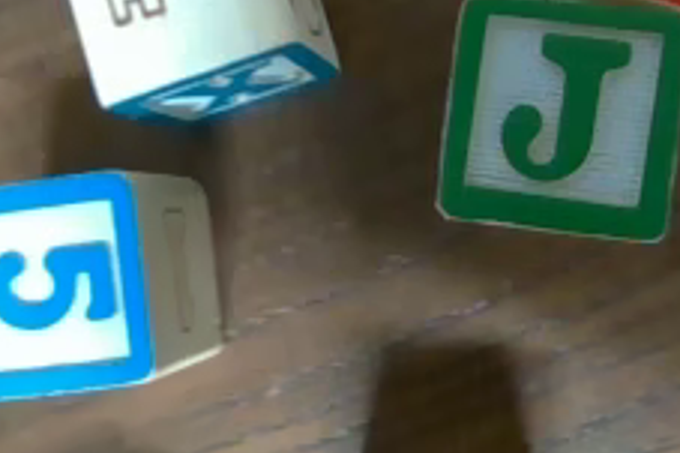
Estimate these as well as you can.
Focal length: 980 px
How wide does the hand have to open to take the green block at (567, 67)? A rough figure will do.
Approx. 0.03 m

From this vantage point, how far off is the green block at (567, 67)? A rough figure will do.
Approx. 0.13 m

